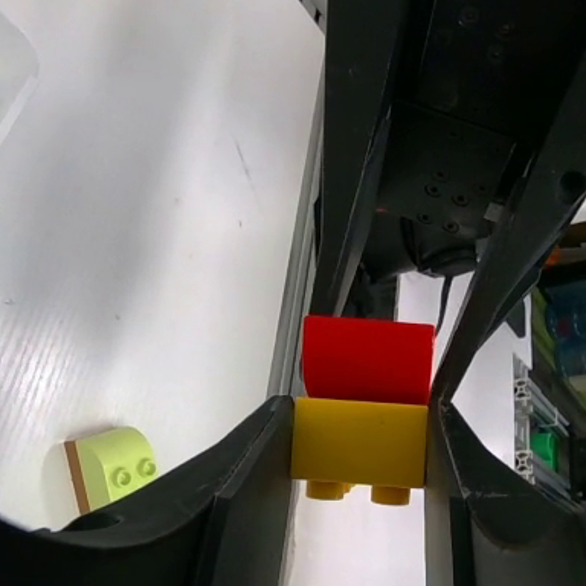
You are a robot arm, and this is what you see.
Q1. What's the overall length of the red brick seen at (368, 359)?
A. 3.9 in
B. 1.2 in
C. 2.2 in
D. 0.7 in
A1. B.

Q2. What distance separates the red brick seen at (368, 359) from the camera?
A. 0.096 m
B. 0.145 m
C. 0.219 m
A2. B.

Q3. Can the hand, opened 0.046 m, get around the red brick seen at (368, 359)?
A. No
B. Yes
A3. B.

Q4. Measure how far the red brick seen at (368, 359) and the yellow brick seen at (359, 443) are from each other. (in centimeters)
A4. 2.0 cm

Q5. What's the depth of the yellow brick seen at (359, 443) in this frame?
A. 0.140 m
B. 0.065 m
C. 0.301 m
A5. A.

